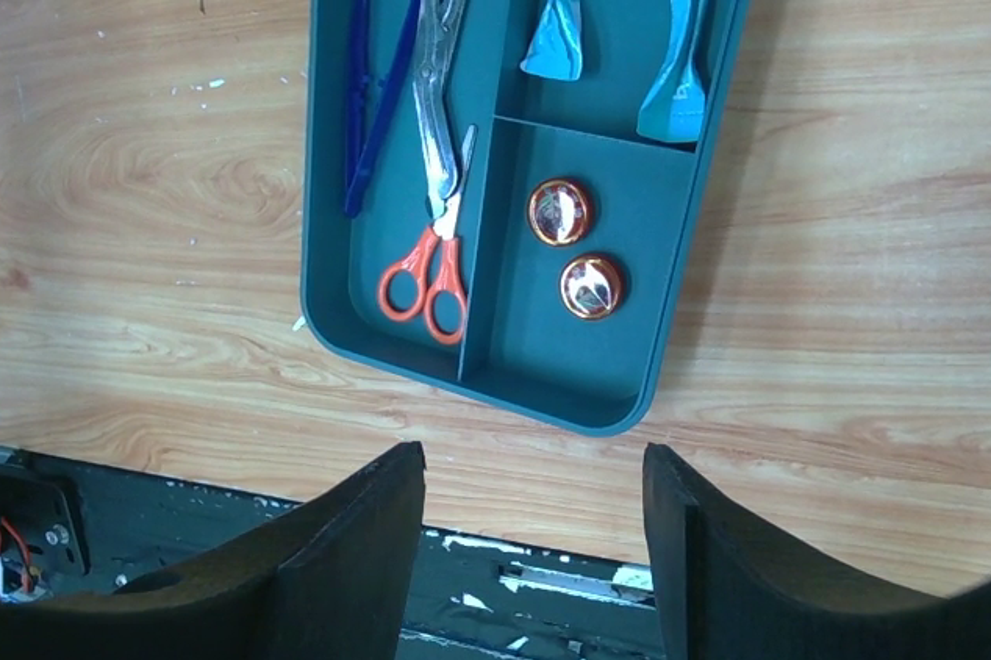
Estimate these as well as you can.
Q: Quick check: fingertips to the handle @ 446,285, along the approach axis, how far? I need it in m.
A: Roughly 0.133m.
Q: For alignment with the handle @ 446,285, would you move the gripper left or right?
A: Left.
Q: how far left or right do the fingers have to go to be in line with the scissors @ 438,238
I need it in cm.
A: Left 4.5cm.
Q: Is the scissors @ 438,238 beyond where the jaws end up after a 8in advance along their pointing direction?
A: Nope.
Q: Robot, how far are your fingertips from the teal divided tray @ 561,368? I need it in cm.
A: Roughly 13.7cm.
